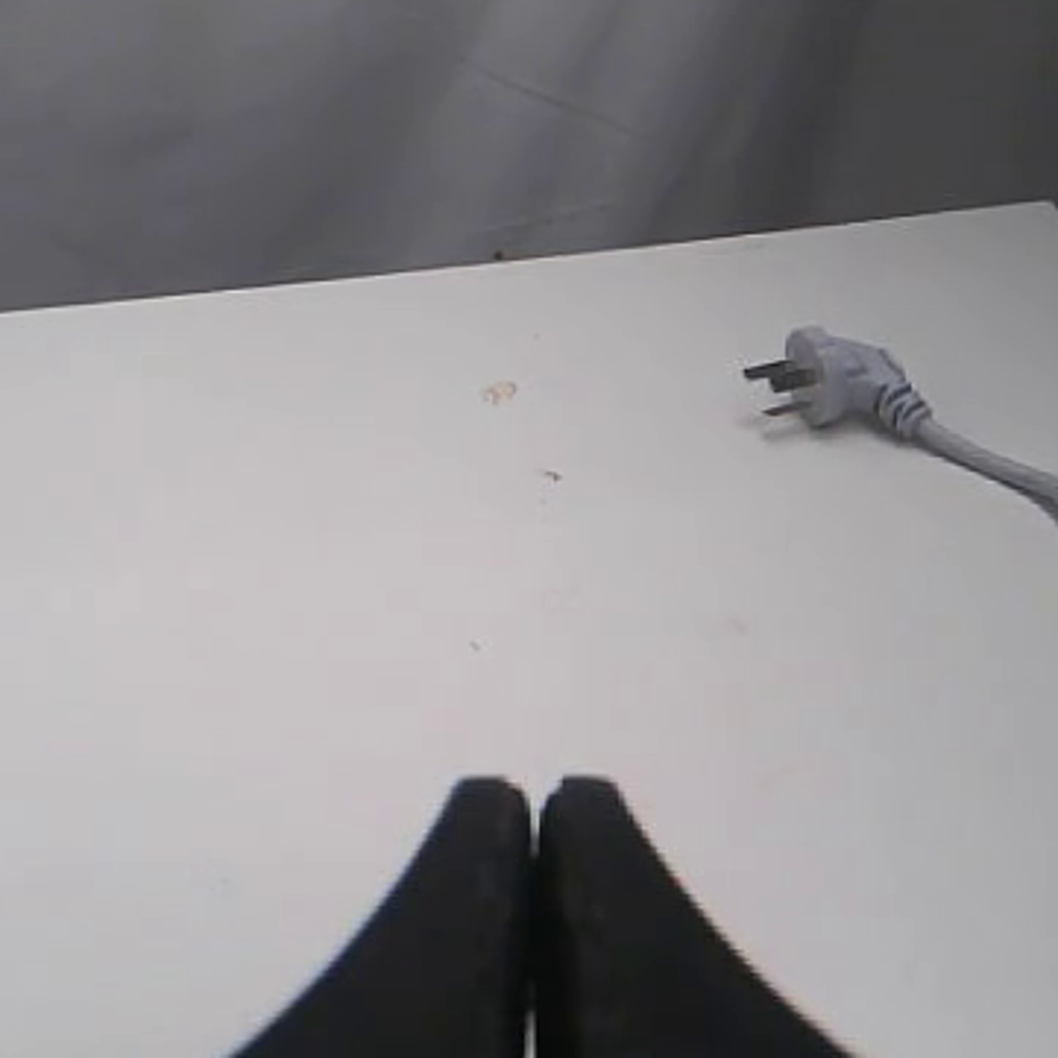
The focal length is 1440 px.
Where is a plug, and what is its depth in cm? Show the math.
Location: (825, 376)
Endpoints: (765, 363), (927, 407)
Span in pixels = √((927 − 765)² + (407 − 363)²) = 168 px
Actual span ≈ 5.9 cm
Depth = focal length × actual span / span in pixels = 1440 × 5.9 / 168 = 50.6 cm
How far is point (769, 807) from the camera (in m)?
0.370
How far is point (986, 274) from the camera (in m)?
0.626
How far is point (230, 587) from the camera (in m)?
0.468
